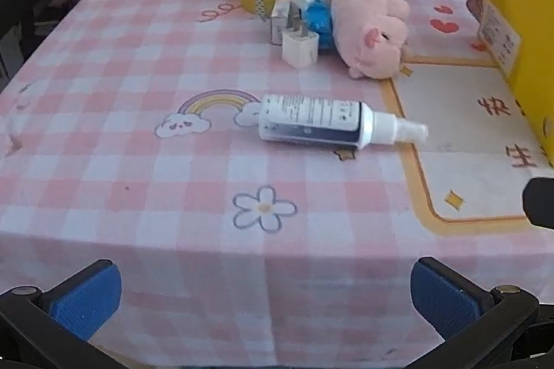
**Question:** If the pink plush pig were dragged vertically to the bottom of the photo, would the bottom-right quarter contain it?
(A) yes (B) no
**Answer:** (A)

**Question:** Which side edge of the image, right or left, would the pink plush pig reach if pushed sideways along the longest route out?
(A) right (B) left
**Answer:** (B)

